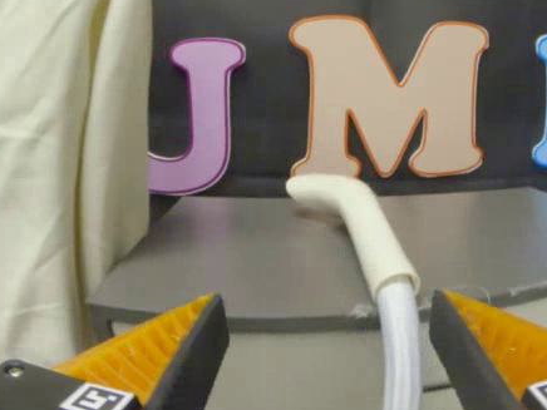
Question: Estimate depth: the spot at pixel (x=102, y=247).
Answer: 316mm

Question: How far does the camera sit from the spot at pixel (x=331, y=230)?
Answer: 422mm

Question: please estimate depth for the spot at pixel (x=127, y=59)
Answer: 299mm

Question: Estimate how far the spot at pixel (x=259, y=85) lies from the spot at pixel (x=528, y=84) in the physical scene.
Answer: 504mm

